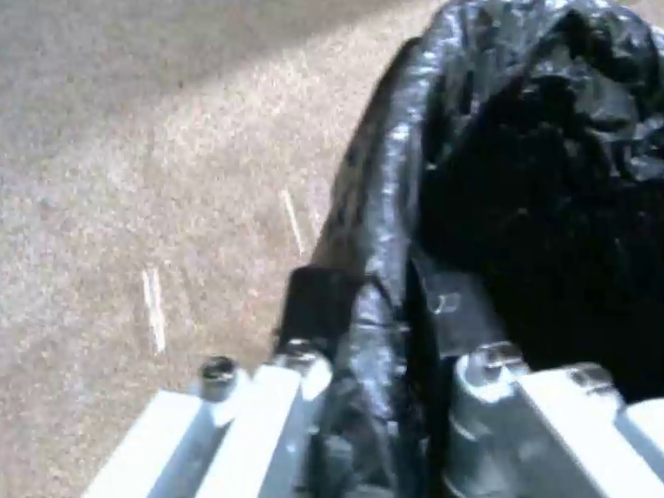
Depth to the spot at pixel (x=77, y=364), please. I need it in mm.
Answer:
around 340 millimetres
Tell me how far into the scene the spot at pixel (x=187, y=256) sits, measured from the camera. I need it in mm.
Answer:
around 397 millimetres
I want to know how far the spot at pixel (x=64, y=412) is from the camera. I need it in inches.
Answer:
around 12.8 inches
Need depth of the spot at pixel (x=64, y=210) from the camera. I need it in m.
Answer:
around 0.384 metres
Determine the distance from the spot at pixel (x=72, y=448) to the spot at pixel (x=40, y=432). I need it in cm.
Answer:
around 2.6 centimetres
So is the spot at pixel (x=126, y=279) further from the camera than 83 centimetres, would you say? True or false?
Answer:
false
